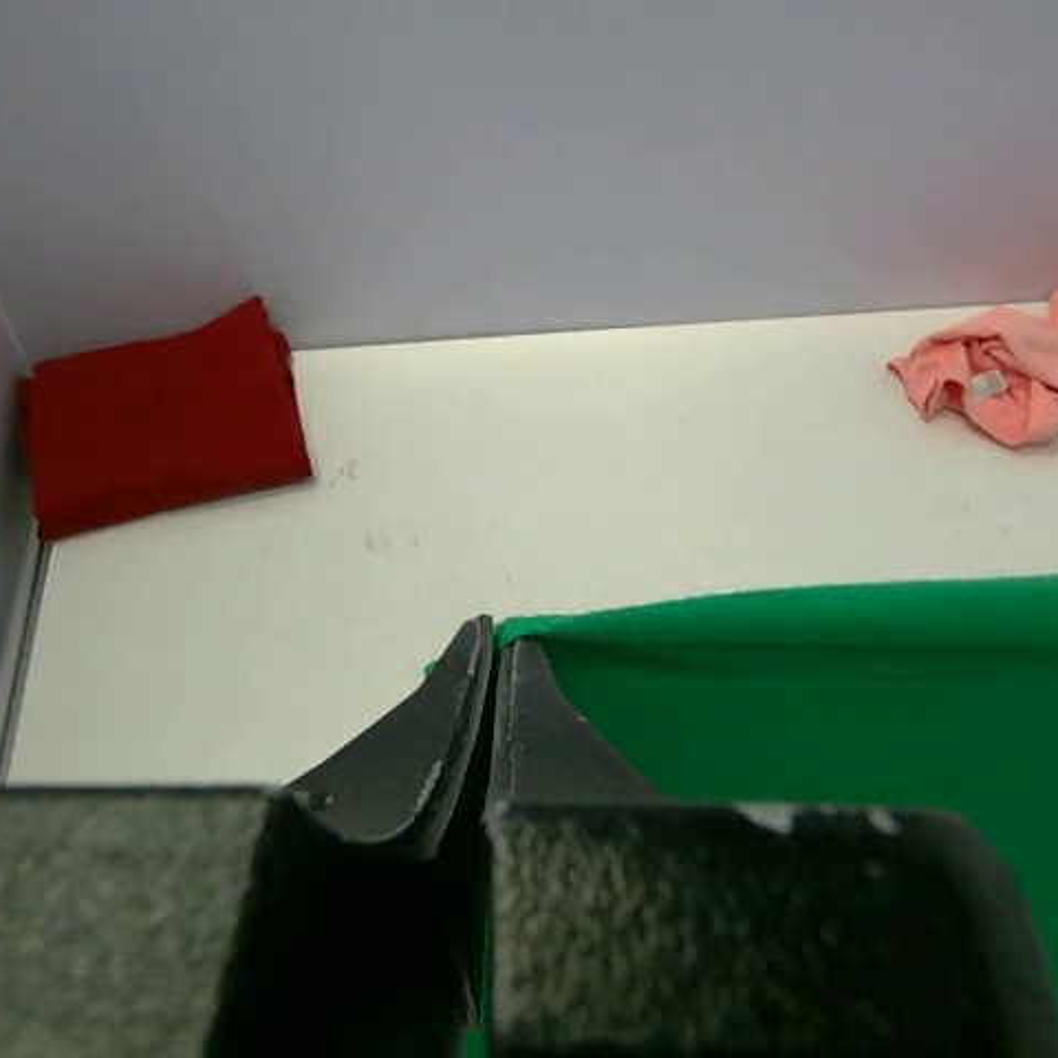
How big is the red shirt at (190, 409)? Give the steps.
Physical size ≈ 23.4 cm
Endpoints: (24, 449), (294, 385)
Apparent size = √((294 - 24)² + (449 - 385)²) = 277 px
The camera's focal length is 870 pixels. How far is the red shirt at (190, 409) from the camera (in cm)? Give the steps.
Distance from the camera = focal length × physical size / apparent size = 870 × 23.4 / 277 = 73.5 cm
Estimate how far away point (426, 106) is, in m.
0.719
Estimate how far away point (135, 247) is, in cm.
76.7
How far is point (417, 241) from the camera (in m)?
0.815
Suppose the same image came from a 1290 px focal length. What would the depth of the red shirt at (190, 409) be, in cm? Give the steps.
Distance from the camera = focal length × physical size / apparent size = 1290 × 23.4 / 277 = 109.0 cm
